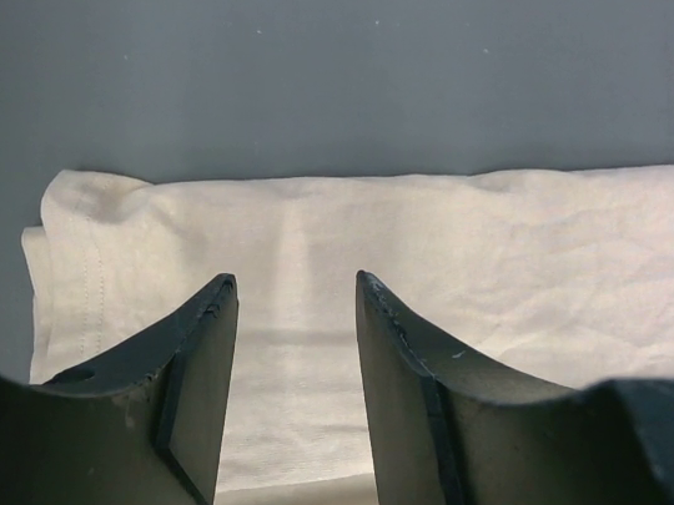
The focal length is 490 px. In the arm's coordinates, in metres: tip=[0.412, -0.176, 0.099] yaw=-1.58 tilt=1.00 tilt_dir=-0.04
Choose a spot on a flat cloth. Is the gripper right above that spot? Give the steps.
Flat cloth: at (447, 247)
Spot straight below the gripper: (287, 284)
Offset right in the image ≈ 0.073 m
Offset up in the image ≈ 0.017 m
Image right, in the arm's axes = (cos(yaw), sin(yaw)) = (cos(-1.58), sin(-1.58)) = (-0.009, -1.000)
Image up, in the arm's axes = (-sin(yaw), cos(yaw)) = (1.000, -0.009)
Move = offset right · image right + offset up · image up = 0.073 · (-0.009, -1.000) + 0.017 · (1.000, -0.009) = (0.016, -0.073) m
New position = tip + move = (0.412, -0.176) + (0.016, -0.073) = (0.428, -0.249) m
Length of the move = √(0.016² + (-0.073)²) = 0.075 m
Lined up (within 0.02 m)? 0.075 ≥ 0.02, so no
